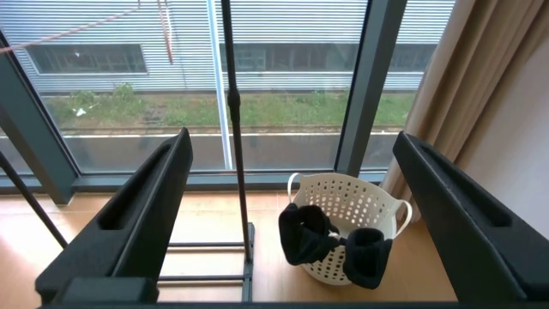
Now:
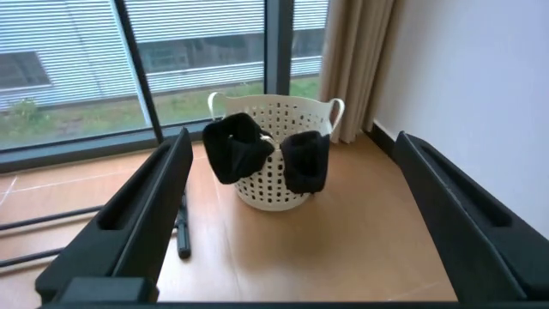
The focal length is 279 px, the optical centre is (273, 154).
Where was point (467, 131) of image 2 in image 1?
out of view
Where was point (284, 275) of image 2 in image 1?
out of view
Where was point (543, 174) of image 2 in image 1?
out of view
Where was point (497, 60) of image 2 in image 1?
out of view
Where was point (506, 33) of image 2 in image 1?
out of view
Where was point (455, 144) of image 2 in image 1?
out of view
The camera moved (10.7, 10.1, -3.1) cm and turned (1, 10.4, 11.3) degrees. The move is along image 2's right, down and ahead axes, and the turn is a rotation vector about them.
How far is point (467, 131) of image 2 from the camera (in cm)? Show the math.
Match in image 1: out of view, so can't triangulate
Estimated depth ~ 101.8 cm
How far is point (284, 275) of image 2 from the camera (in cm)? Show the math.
Match in image 1: out of view, so can't triangulate
Estimated depth ~ 83.7 cm
